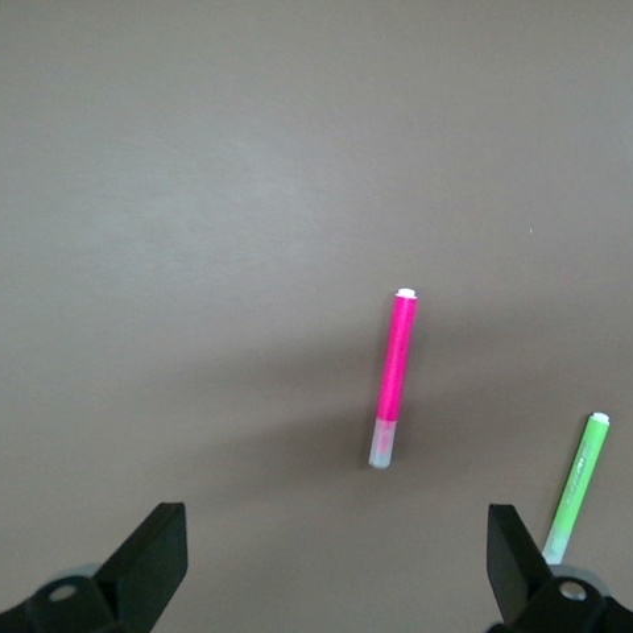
> A crop window is centered on the lime-green marker at (578, 485). To re-center it on the pink marker at (394, 375), which way should it slide, left or right? Format: JSON
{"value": "left"}
> To shift a zoomed-in viewing window from the pink marker at (394, 375) over to the lime-green marker at (578, 485), would the window move left or right? Format: JSON
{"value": "right"}
